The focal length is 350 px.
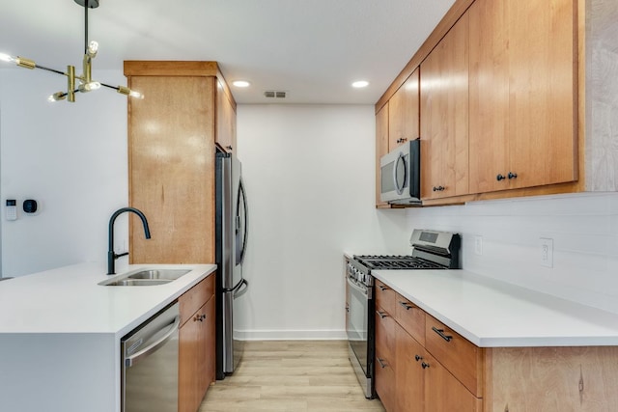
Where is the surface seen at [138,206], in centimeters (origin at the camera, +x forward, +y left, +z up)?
(257, 124, -1)

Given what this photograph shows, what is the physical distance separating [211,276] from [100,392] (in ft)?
4.42

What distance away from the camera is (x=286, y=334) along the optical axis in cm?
354

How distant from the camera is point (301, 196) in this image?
11.7ft

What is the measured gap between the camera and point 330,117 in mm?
3596

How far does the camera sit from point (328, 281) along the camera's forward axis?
3572 mm

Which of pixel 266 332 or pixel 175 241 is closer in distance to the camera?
pixel 175 241

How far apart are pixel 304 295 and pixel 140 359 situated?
2357 mm

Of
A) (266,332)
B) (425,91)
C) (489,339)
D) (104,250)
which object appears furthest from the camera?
(266,332)

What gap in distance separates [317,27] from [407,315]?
5.55 feet

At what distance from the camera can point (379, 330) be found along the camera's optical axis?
2.30 meters

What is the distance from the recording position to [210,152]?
8.50 feet

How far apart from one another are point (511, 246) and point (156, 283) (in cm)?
208

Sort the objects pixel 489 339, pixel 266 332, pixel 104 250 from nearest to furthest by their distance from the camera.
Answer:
1. pixel 489 339
2. pixel 104 250
3. pixel 266 332

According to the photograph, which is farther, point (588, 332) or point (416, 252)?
point (416, 252)

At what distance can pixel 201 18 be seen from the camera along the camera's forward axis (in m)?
1.99

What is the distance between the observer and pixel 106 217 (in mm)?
2699

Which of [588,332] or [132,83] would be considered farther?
[132,83]

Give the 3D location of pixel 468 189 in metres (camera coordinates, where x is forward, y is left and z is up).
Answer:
(1.74, -0.79, 0.08)

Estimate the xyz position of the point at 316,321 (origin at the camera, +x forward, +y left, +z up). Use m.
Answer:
(3.56, -0.07, -1.17)

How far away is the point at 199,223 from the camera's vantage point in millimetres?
2588

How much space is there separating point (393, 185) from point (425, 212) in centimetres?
61

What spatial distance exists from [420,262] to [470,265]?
0.47 m
